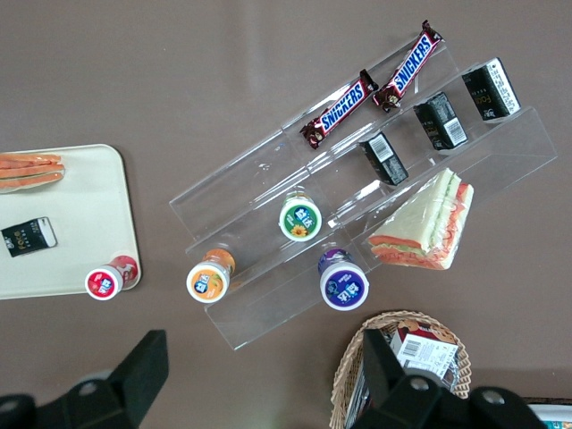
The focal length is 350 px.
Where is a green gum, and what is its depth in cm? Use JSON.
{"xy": [300, 219], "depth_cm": 44.6}
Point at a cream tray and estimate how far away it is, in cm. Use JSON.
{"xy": [80, 187], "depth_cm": 61.2}
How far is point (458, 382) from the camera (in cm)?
61.8
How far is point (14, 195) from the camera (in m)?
0.615
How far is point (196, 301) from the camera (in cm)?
64.7
